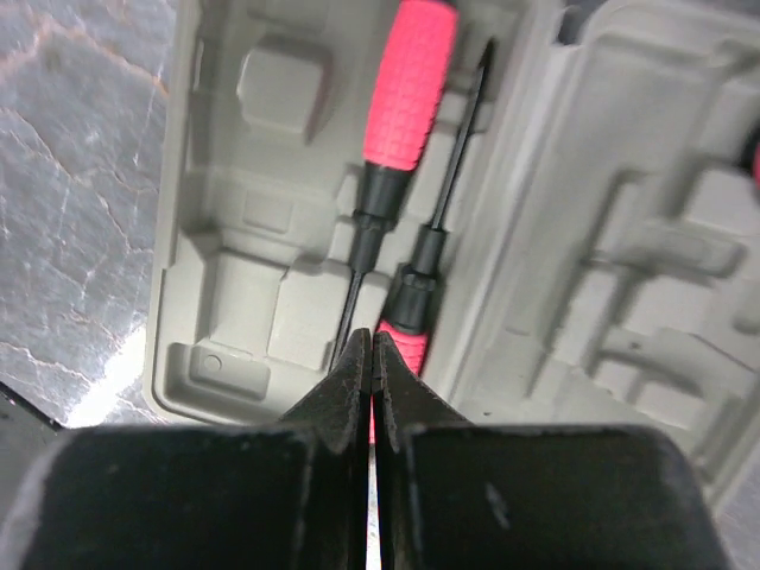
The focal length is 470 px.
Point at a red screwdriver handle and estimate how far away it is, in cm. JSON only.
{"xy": [423, 32], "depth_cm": 14.6}
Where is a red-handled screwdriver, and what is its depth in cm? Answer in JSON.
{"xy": [405, 315], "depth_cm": 18.1}
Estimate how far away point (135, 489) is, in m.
0.032
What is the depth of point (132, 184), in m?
0.200
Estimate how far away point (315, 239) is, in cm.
19.0
